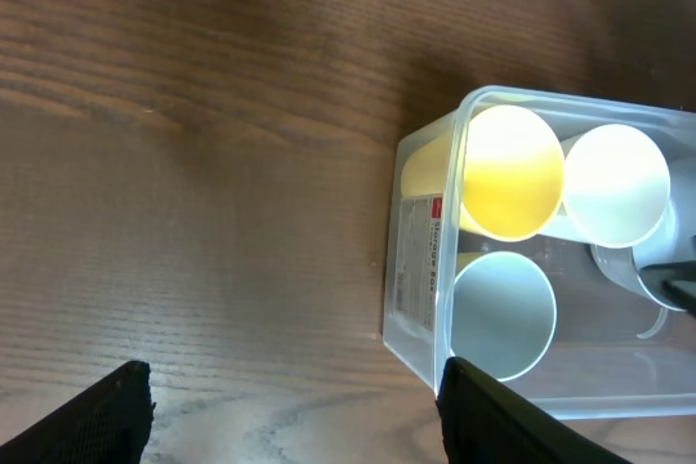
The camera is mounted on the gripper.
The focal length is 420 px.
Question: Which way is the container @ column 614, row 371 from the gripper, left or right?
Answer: Right.

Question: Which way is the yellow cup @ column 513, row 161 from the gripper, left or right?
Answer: Right.

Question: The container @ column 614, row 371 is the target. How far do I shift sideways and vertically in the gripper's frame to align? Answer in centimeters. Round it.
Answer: Right: 30 centimeters; down: 20 centimeters.

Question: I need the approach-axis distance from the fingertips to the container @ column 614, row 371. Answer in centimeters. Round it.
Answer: 22 centimeters.

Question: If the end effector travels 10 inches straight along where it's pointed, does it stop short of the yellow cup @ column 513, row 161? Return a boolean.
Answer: False

